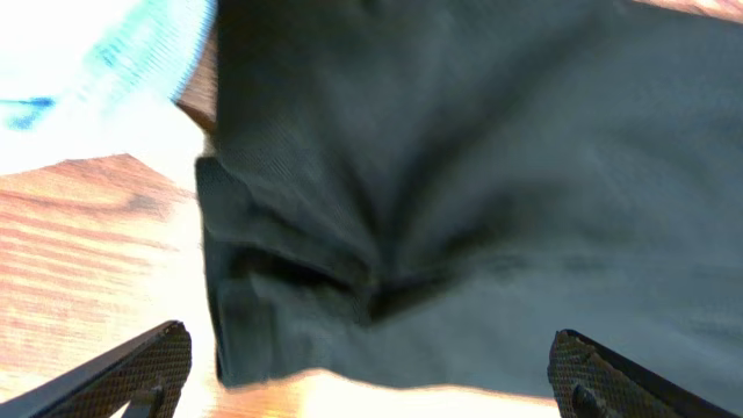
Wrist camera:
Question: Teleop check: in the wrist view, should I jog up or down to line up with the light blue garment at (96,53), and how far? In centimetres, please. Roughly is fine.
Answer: 6 cm up

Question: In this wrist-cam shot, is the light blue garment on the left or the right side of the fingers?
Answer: left

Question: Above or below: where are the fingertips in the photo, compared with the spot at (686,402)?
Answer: above

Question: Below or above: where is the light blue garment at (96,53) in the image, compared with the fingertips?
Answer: above

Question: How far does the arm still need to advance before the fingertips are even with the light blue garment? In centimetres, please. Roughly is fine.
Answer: roughly 5 cm

